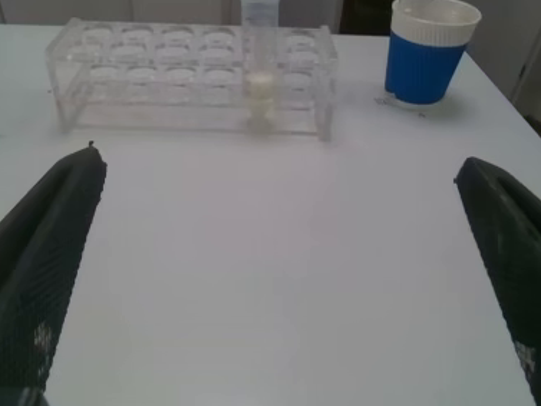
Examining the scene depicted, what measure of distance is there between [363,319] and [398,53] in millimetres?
269

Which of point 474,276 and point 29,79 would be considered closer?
point 474,276

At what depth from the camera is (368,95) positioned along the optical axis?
480 millimetres

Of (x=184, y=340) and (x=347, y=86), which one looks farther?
(x=347, y=86)

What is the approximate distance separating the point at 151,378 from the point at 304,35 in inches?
12.39

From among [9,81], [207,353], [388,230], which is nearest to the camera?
[207,353]

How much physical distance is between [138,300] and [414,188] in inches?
8.83

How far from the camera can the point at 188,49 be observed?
39.6cm

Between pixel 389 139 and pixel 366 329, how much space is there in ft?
0.661

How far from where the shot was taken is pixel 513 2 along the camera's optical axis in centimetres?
143.6

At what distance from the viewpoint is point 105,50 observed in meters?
0.387

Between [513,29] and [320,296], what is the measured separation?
1.526 metres

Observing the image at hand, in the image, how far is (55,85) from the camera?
0.375 meters

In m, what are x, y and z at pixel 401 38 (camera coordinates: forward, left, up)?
(0.423, -0.118, 0.149)

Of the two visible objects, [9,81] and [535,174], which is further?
[9,81]

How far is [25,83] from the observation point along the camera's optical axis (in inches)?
18.08

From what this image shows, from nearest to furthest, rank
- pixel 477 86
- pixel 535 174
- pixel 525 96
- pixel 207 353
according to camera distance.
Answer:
pixel 207 353 < pixel 535 174 < pixel 477 86 < pixel 525 96

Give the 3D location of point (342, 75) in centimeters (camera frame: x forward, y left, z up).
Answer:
(51.2, -7.8, 14.0)

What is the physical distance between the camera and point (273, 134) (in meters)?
0.414

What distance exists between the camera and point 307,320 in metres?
0.275

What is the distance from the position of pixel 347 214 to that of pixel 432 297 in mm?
83

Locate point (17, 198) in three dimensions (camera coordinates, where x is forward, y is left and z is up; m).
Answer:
(0.335, 0.188, 0.003)

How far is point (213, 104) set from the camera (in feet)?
1.314
